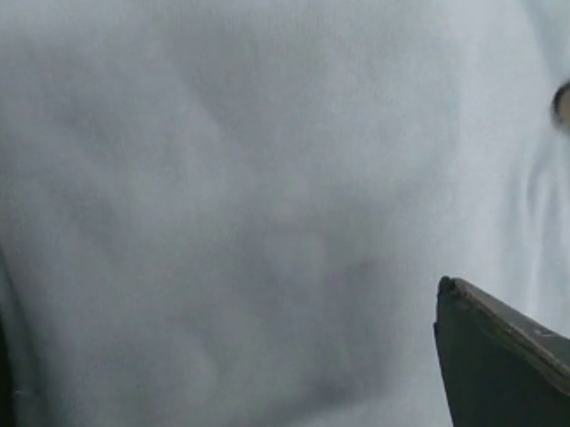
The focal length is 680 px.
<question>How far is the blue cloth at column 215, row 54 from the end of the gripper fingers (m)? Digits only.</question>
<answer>0.063</answer>
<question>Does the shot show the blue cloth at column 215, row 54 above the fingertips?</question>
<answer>yes</answer>
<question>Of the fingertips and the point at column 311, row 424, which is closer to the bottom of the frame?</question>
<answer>the point at column 311, row 424</answer>
